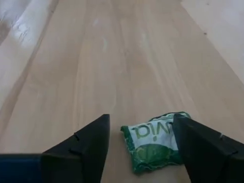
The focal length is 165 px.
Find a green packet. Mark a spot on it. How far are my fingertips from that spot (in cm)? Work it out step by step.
Where the fingertips would meet: at (140, 120), depth ≈ 10.9 cm
Green packet: at (155, 142), depth ≈ 9.8 cm
Forward = object depth - fingertip depth = 9.8 - 10.9 = -1.1 cm
Right of the fingertips ≈ 0.7 cm
Down from the fingertips ≈ 1.1 cm
Distance = √(forward² + right² + down²) = √((-1.1)² + 0.7² + 1.1²) = 1.7 cm
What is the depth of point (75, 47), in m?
0.160
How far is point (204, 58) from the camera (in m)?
0.145
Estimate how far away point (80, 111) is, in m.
0.114
